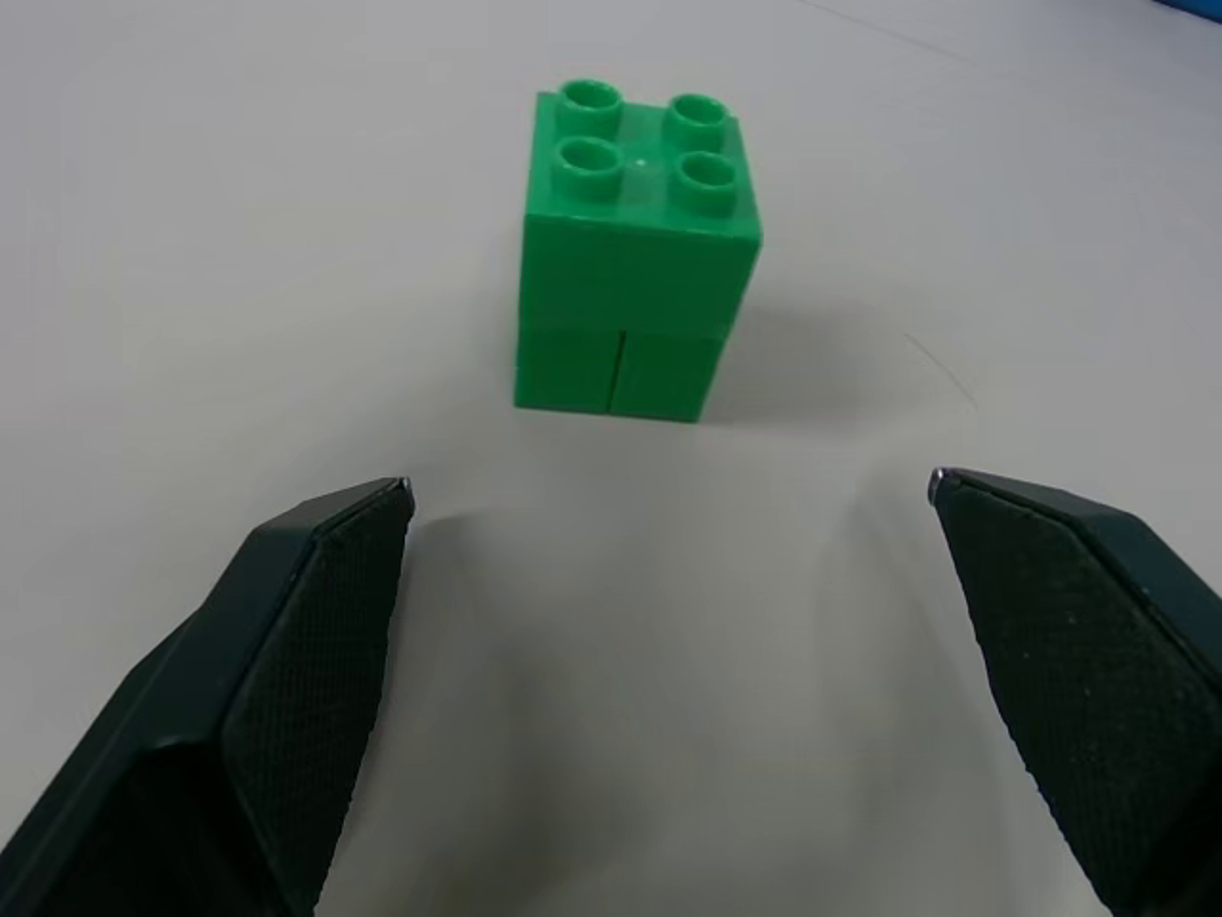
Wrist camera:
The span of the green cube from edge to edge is 1.2 inches.
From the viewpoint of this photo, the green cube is 4.0 inches away.
